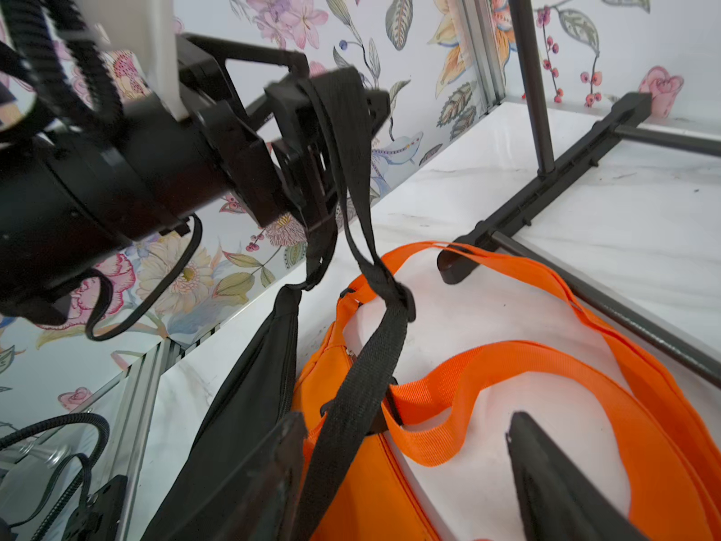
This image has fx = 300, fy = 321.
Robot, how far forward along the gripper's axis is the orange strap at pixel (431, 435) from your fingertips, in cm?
6.8 centimeters
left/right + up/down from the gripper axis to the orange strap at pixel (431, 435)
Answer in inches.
Right by 0.7 inches, down by 3.9 inches
